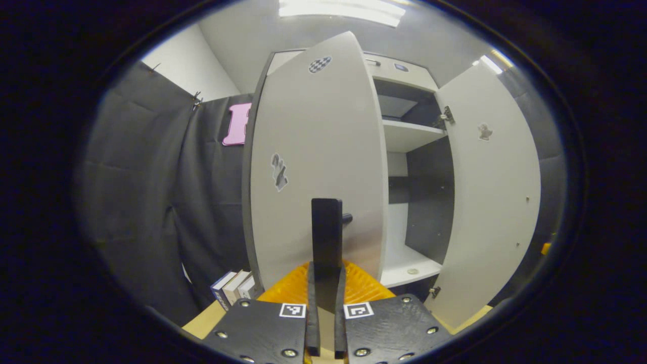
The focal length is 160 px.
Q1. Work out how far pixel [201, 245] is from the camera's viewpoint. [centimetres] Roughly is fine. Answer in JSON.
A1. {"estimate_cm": 72}

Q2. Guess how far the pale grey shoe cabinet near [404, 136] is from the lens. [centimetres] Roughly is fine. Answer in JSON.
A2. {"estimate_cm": 43}

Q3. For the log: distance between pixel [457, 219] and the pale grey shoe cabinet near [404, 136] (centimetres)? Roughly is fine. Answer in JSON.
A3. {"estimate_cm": 32}

